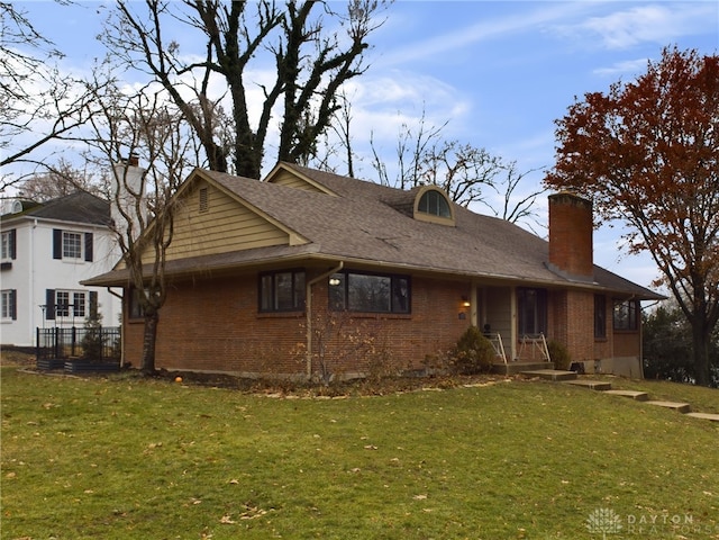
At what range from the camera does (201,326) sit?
1892 centimetres

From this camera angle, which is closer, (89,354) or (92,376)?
(92,376)

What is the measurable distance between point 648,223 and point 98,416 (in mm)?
20361

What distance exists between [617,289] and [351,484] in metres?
20.2

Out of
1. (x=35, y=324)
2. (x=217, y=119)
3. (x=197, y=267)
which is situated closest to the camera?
(x=197, y=267)

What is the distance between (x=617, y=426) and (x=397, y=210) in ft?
38.9

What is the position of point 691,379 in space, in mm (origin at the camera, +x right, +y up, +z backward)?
(13919, -4593, -29469)

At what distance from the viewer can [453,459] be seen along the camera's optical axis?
8945 millimetres

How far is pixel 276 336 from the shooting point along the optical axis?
16438mm

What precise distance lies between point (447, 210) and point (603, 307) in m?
7.28

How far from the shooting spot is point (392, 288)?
17.3 m

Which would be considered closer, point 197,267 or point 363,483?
point 363,483

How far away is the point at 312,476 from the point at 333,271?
7615 millimetres

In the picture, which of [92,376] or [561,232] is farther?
[561,232]

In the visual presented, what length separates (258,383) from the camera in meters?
15.1

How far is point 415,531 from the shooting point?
20.9 feet

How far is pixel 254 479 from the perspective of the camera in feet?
25.2

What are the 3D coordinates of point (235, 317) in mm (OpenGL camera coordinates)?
(-3127, -1203, -17703)

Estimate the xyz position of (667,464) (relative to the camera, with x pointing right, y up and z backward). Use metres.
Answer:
(4.35, -2.73, -9.91)

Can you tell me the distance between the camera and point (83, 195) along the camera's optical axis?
1441 inches

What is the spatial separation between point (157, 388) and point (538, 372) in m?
10.0

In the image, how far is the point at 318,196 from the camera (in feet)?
68.8

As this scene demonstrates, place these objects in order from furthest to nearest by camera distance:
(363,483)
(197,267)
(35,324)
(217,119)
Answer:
(35,324) → (217,119) → (197,267) → (363,483)
